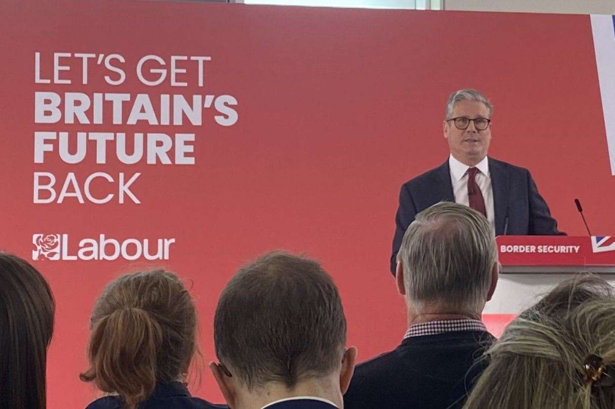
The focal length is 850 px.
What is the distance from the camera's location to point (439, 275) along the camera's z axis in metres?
1.81

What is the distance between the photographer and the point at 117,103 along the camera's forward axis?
16.4 feet

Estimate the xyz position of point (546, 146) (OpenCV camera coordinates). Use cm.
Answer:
(149, -36, 530)

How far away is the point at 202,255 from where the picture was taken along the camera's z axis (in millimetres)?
4996

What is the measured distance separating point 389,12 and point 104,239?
2.23 metres

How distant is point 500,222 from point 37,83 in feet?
9.19

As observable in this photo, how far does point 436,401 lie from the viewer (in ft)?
5.48

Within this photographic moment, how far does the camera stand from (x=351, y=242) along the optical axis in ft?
16.8

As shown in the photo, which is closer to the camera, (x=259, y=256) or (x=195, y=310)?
(x=259, y=256)

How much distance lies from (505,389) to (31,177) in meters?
4.56

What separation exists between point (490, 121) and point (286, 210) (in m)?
1.32

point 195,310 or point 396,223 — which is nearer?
point 195,310

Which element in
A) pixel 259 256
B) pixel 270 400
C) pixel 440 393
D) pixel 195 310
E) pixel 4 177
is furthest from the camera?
pixel 4 177

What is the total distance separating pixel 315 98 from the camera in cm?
521

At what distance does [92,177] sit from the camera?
494 cm

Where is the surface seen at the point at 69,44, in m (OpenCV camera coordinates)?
(-1.40, -0.94, 5.02)

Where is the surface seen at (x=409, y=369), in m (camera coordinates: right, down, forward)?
(0.20, 0.33, 1.70)

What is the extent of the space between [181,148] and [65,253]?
893mm

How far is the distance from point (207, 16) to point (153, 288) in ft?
11.3

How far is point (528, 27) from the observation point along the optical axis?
17.7 ft

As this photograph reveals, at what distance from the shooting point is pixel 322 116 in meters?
5.20

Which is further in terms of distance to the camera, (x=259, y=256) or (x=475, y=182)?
(x=475, y=182)

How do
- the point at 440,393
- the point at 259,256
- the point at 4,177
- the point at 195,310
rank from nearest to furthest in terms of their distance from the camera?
1. the point at 259,256
2. the point at 440,393
3. the point at 195,310
4. the point at 4,177
